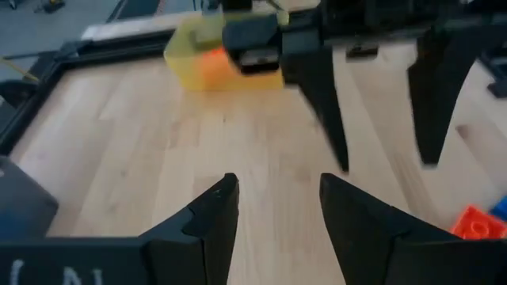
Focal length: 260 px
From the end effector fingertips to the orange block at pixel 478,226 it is 22.7 centimetres.
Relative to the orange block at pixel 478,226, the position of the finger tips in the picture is higher.
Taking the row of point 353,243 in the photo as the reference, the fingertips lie above it.
